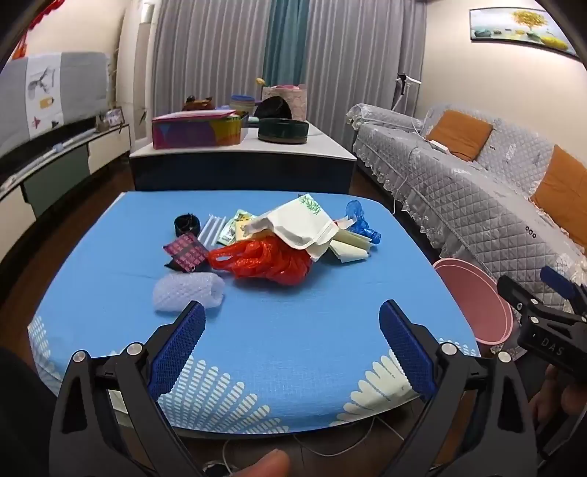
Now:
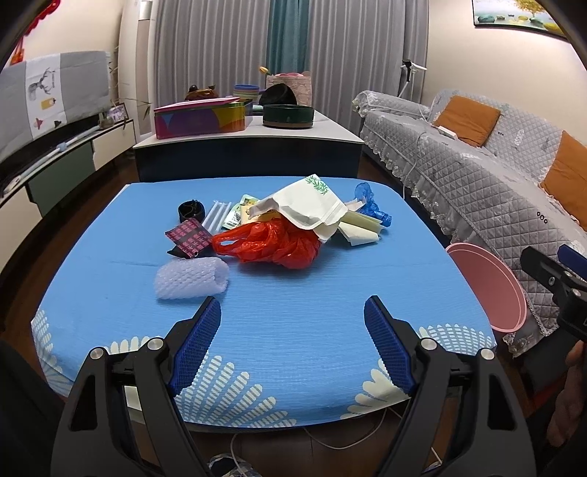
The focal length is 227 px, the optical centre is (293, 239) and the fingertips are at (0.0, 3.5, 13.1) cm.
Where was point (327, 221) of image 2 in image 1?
[319, 241]
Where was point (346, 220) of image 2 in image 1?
[337, 238]
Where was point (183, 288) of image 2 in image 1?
[181, 301]
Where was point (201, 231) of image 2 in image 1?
[197, 246]
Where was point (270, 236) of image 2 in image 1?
[265, 254]
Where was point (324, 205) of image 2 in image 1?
[316, 225]
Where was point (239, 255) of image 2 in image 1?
[234, 271]
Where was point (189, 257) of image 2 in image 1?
[186, 272]
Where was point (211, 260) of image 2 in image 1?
[207, 275]
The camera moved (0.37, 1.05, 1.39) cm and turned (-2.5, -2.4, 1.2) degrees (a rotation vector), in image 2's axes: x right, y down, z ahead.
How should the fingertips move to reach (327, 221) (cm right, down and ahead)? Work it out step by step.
In image 1: (319, 241)
Lens distortion: small
With the camera's turn undone = (319, 241) rotated by (2.5, 2.4, -1.2) degrees = (329, 230)
Parallax in y = 230 - 221 = 9 px, too small to triangulate
Depth: about 26.4 cm
Right of the camera = (x - centre x) * depth / focal length = (327 - 293) * 26.4 / 227 = 4.0 cm
Down from the camera = (y - centre y) * depth / focal length = (221 - 239) * 26.4 / 227 = -2.1 cm
Offset = (right, down, depth) - fingertips = (4.0, -2.1, 26.4) - (0.0, 3.5, 13.1) = (4.0, -5.6, 13.3) cm
Would closing now pinch that exact spot? no
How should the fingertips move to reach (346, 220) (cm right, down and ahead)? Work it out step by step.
In image 1: (337, 238)
Lens distortion: small
With the camera's turn undone = (337, 238) rotated by (2.5, 2.4, -1.2) degrees = (347, 227)
Parallax in y = 227 - 220 = 7 px, too small to triangulate
Depth: about 34.0 cm
Right of the camera: about 8.1 cm
Down from the camera: about -2.9 cm
Offset = (right, down, depth) - fingertips = (8.1, -2.9, 34.0) - (0.0, 3.5, 13.1) = (8.1, -6.4, 20.9) cm
Would closing now pinch that exact spot? no
